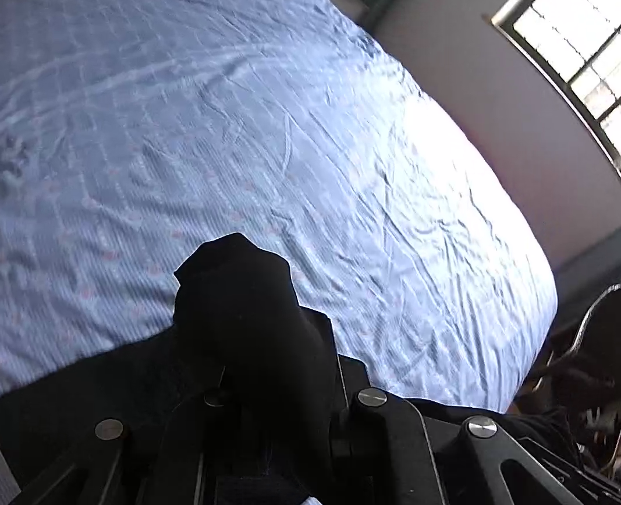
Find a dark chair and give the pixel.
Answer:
(613,343)

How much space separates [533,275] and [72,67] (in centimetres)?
136.7

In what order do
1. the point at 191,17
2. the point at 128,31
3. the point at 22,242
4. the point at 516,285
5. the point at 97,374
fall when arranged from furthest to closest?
the point at 516,285
the point at 191,17
the point at 128,31
the point at 22,242
the point at 97,374

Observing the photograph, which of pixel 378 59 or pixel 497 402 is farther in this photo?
pixel 378 59

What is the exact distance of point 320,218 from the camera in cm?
62.4

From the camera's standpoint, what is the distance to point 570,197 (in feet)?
5.278

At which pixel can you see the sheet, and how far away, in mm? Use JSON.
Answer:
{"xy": [181, 105], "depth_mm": 595}

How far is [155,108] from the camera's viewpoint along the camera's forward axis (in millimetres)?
562

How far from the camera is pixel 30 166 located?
39.6cm

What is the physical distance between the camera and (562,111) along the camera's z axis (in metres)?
1.487

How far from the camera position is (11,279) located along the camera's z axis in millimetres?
325

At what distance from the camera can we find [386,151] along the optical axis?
862 mm

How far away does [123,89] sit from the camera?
0.546m

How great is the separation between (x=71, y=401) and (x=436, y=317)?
2.026 feet

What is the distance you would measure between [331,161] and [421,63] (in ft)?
5.629

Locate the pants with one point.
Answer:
[240, 309]

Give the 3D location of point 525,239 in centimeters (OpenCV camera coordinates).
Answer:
(75.6, -4.0, 109.9)

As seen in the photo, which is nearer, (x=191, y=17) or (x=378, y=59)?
(x=191, y=17)

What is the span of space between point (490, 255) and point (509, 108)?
130.9cm

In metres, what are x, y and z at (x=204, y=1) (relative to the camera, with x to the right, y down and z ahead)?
(-0.310, -0.749, 0.846)
